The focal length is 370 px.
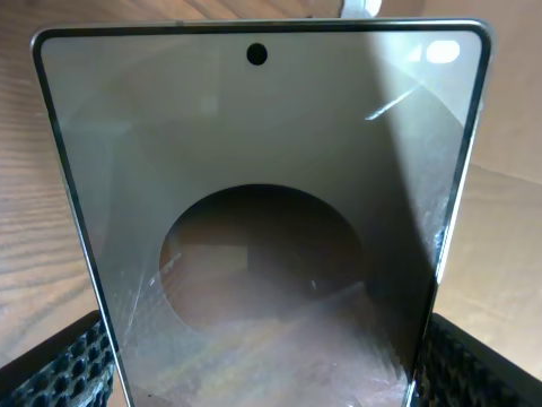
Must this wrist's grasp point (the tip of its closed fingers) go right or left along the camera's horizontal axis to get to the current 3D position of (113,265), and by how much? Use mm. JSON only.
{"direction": "left", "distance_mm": 33}

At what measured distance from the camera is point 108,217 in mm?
76

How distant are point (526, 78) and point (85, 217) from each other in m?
0.898

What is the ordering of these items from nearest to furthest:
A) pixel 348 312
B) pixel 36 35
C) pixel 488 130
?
pixel 36 35 < pixel 348 312 < pixel 488 130

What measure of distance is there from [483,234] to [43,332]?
83.7 cm

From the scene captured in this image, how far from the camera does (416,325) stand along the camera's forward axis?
0.088 meters

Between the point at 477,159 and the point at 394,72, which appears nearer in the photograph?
the point at 394,72

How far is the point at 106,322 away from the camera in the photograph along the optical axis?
0.087m

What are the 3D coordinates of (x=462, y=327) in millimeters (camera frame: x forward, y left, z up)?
(839, -439, -284)

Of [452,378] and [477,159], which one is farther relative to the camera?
[477,159]

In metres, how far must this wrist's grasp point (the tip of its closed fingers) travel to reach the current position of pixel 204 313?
0.017

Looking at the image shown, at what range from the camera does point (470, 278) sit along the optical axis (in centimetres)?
82.4

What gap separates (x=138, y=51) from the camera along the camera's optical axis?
0.209ft

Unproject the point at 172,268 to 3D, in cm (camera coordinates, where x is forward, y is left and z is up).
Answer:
(8.2, 2.2, -1.5)

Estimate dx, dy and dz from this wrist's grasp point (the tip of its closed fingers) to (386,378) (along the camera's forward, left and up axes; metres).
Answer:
(0.000, -0.032, -0.012)

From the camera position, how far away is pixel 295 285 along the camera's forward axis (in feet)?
0.280

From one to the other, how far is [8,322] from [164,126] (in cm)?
21.9

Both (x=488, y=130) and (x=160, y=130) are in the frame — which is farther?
(x=488, y=130)

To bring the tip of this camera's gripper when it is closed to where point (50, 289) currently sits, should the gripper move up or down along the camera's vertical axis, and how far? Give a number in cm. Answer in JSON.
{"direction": "down", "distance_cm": 2.2}

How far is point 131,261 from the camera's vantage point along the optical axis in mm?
81

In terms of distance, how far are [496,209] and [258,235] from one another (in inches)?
33.84

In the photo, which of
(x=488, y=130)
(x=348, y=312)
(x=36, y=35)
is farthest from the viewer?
(x=488, y=130)

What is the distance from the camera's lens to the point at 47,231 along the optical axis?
21.8 cm

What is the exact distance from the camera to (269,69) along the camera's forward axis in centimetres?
6.5

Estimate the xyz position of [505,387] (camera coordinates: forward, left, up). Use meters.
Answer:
(0.064, -0.041, -0.032)
